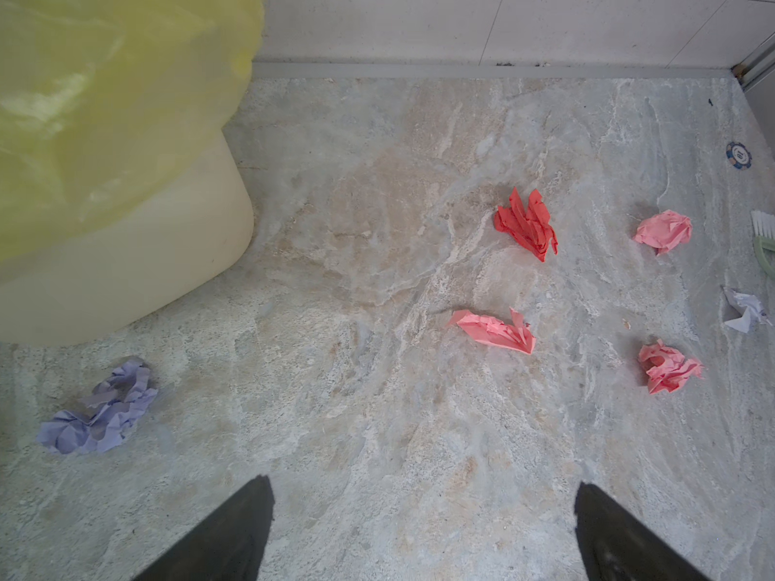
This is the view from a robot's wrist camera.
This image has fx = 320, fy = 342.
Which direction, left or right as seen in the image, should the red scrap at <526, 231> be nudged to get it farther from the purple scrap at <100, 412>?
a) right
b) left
a) right
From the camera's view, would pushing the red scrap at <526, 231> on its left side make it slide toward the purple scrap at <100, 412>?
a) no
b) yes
a) no
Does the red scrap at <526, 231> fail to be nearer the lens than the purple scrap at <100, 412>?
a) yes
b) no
a) yes
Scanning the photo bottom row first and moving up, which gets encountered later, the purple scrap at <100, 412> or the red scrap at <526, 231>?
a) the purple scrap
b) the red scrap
b) the red scrap
